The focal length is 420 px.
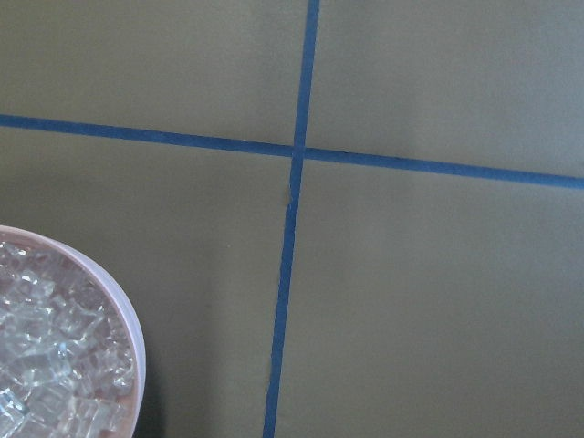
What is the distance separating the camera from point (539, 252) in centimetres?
37.4

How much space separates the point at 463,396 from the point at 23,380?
13.78 inches

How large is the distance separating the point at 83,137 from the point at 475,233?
13.80 inches

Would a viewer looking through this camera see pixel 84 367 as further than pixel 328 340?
No

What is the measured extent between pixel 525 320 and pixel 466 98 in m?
0.204

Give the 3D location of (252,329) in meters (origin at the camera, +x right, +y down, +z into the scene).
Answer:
(-0.035, 0.097, 0.364)

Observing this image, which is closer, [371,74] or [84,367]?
[84,367]

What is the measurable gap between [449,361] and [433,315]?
0.141ft

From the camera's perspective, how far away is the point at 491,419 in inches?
14.58

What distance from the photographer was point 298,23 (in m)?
0.369

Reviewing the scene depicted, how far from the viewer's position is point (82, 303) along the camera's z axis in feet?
1.004

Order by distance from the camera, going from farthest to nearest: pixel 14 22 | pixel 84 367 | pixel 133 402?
pixel 14 22 → pixel 84 367 → pixel 133 402

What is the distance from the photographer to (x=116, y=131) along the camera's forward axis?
1.186 ft

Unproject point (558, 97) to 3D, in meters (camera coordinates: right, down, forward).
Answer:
(0.238, -0.108, 0.377)

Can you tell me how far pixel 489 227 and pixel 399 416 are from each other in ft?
0.602

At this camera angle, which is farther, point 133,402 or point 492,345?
point 492,345

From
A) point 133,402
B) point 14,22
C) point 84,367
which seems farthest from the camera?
point 14,22

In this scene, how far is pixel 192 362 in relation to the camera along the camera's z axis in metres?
0.361

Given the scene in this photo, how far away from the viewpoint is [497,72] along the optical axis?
0.375 meters

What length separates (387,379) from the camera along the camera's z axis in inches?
14.47

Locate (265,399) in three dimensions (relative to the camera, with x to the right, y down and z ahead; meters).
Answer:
(-0.024, 0.156, 0.363)

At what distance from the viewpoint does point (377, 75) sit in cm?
37.1

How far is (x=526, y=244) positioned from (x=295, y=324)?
0.712 ft
